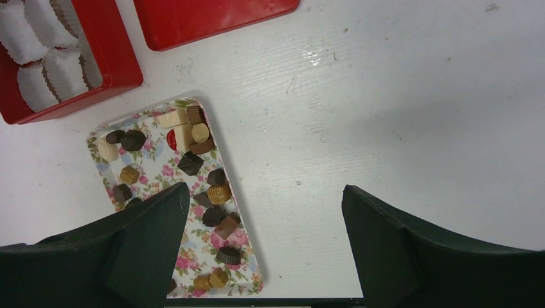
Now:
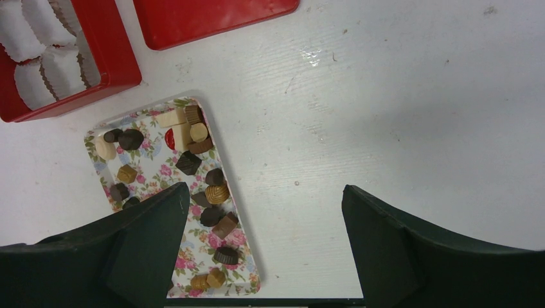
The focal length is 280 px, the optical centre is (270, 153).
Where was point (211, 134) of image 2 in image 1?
[212, 134]
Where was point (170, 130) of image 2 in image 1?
[172, 131]
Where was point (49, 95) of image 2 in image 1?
[52, 97]
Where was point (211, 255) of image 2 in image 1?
[214, 255]
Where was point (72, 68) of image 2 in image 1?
[75, 70]
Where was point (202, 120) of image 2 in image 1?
[203, 121]
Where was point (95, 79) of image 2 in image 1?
[97, 80]
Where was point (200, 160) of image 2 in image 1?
[202, 160]
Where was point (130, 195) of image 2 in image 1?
[133, 196]
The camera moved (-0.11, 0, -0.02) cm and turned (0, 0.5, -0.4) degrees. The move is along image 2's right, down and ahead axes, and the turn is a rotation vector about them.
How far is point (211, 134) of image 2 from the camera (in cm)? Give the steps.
Match in image 1: (212, 134)
Lens distortion: small
With the camera's turn undone = (212, 134) rotated by (0, -0.5, 0.4) degrees = (210, 134)
Disparity in x = 210 − 211 = -1 px, too small to triangulate
Estimated depth ≈ 35.5 cm
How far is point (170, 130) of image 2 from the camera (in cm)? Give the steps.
Match in image 1: (172, 131)
Lens distortion: small
With the camera's turn undone = (172, 131) rotated by (0, -0.5, 0.4) degrees = (169, 130)
Disparity in x = 169 − 170 = -1 px, too small to triangulate
Estimated depth ≈ 37.3 cm
